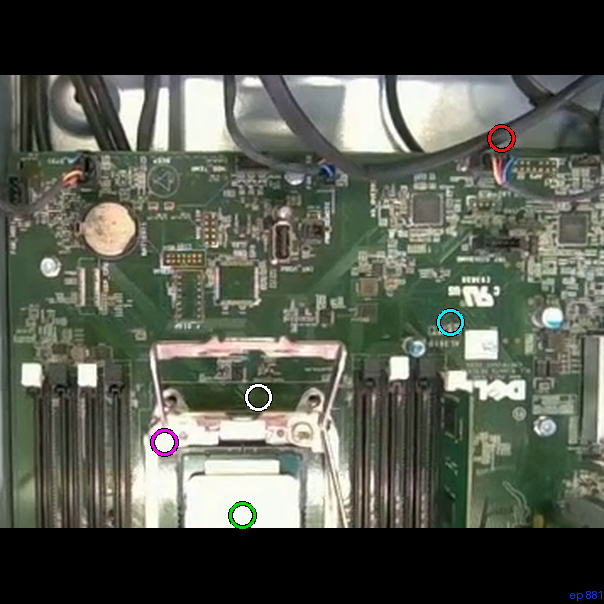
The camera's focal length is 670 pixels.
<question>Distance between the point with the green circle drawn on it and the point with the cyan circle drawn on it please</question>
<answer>Around 11.2 cm.</answer>
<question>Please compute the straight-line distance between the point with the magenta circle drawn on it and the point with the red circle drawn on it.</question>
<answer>Around 17.4 cm.</answer>
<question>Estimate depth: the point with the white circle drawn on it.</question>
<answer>Around 26.6 cm.</answer>
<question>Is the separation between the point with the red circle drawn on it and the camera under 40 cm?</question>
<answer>Yes.</answer>
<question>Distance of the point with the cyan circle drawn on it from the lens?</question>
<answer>Around 27.5 cm.</answer>
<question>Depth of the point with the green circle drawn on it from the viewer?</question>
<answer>Around 25.8 cm.</answer>
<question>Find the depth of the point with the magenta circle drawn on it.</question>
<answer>Around 25.8 cm.</answer>
